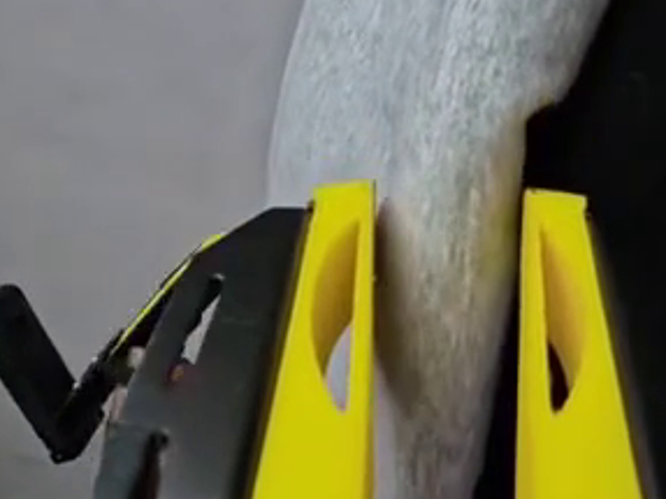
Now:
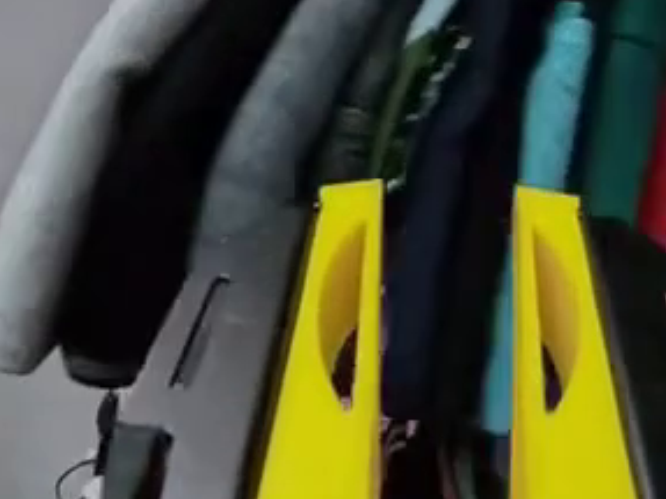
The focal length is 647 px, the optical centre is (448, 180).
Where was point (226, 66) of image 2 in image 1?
out of view
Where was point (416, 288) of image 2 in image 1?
out of view
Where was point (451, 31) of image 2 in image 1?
out of view
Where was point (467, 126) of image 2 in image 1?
out of view
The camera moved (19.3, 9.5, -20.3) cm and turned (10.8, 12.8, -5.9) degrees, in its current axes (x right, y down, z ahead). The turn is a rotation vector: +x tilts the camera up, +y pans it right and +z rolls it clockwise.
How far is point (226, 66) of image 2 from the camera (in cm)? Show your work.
In image 1: out of view, so can't triangulate
Estimated depth: about 43.4 cm
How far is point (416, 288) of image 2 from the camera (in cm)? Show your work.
In image 1: out of view, so can't triangulate
Estimated depth: about 48.2 cm
